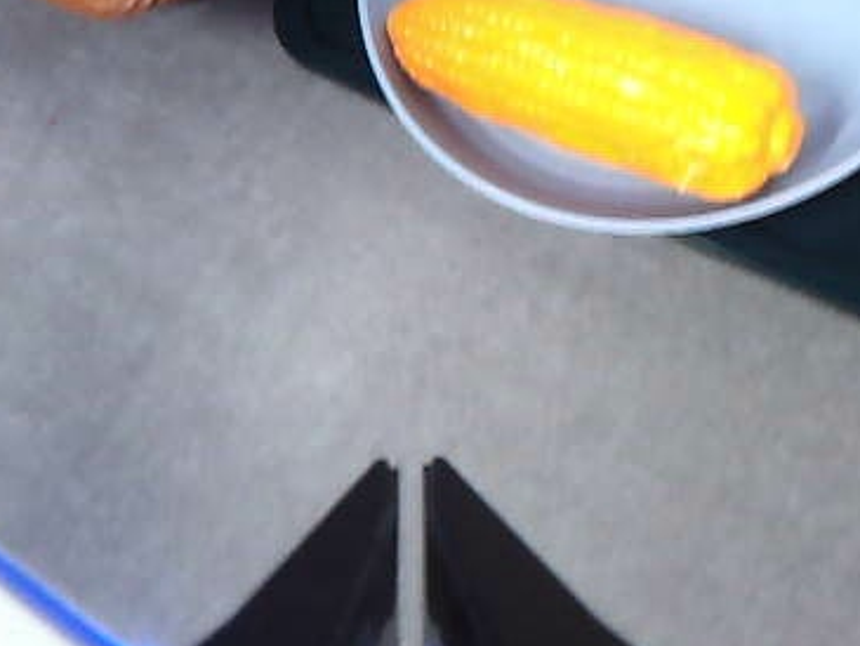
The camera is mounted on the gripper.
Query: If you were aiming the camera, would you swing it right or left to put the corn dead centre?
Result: right
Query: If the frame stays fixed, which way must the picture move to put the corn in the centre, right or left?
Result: left
